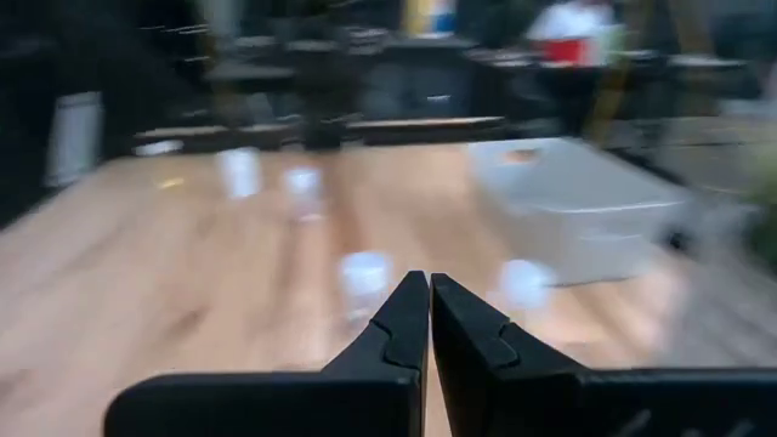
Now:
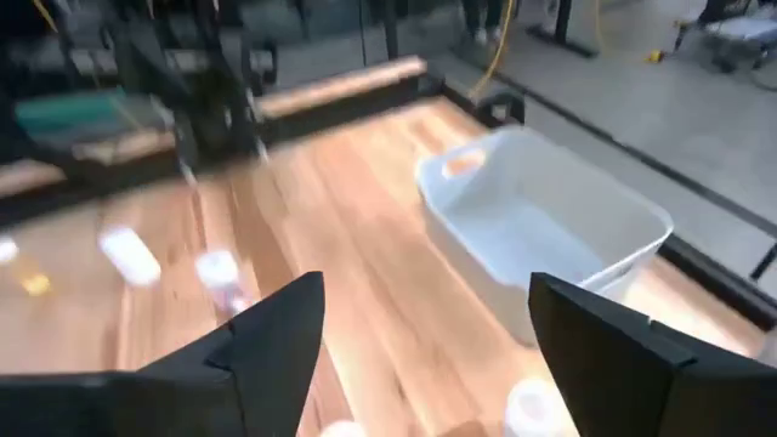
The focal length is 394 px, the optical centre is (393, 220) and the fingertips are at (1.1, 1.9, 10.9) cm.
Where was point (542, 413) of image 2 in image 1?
[527, 273]
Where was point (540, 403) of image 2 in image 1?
[527, 269]
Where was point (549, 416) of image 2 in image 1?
[530, 275]
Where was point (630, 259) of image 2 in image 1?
[622, 208]
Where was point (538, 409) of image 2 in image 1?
[522, 270]
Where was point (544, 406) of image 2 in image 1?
[529, 271]
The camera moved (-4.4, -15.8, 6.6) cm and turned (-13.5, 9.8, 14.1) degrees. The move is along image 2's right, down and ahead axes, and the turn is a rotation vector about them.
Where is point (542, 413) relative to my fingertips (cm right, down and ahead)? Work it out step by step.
In image 1: (527, 273)
Lens distortion: small
Without the rotation = (527, 273) rotated by (13.5, -9.8, -14.1) degrees = (453, 155)
Shift in y = 155 - 413 = -258 px
Pixels from centre = 155 - 220 = -65 px
Depth = (focal length · move down - pixels from centre · move ahead) / shift = (394 · (-15.8) - (-65) · 6.6) / (-258) = (-6225.2 - (-429)) / (-258) = -5796.2 / (-258) = 22.5 cm
Right of the camera ≈ 8.6 cm
Down from the camera ≈ 11.2 cm
Offset = (right, down, depth) - fingertips = (8.6, 11.2, 22.5) - (1.1, 1.9, 10.9) = (7.5, 9.3, 11.6) cm
If I closed now, would that point be between the fingertips? no
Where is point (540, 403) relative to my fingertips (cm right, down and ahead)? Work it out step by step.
In image 1: (527, 269)
Lens distortion: small
Without the rotation = (527, 269) rotated by (13.5, -9.8, -14.1) degrees = (453, 151)
Shift in y = 151 - 403 = -252 px
Pixels from centre = 151 - 220 = -69 px
Depth = (focal length · move down - pixels from centre · move ahead) / shift = (394 · (-15.8) - (-69) · 6.6) / (-252) = (-6225.2 - (-455.4)) / (-252) = -5769.8 / (-252) = 22.9 cm
Right of the camera ≈ 8.7 cm
Down from the camera ≈ 10.8 cm
Offset = (right, down, depth) - fingertips = (8.7, 10.8, 22.9) - (1.1, 1.9, 10.9) = (7.6, 8.9, 12.0) cm
If I closed now, would that point be between the fingertips? no
